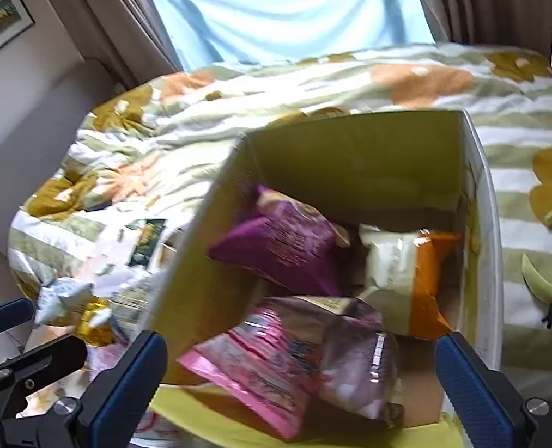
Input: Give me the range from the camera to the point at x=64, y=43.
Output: 1.35 metres
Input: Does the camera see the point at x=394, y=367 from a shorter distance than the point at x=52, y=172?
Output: Yes
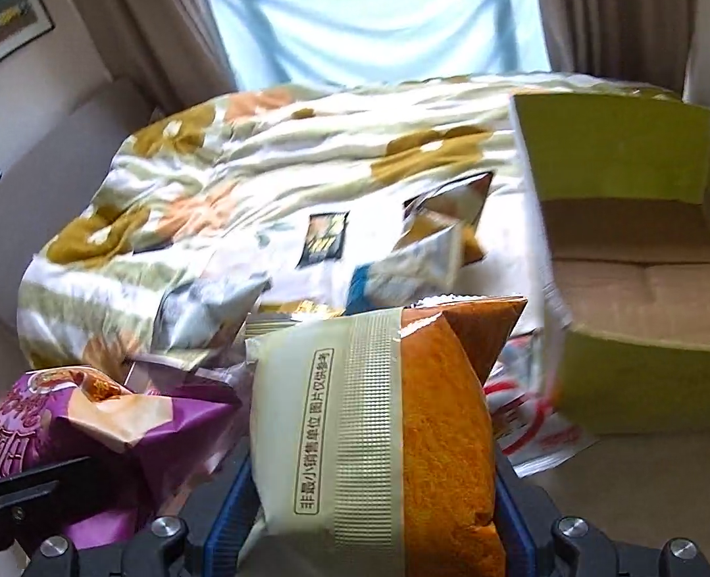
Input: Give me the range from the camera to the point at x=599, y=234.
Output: 0.36 metres
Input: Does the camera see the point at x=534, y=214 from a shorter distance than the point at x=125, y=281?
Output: Yes
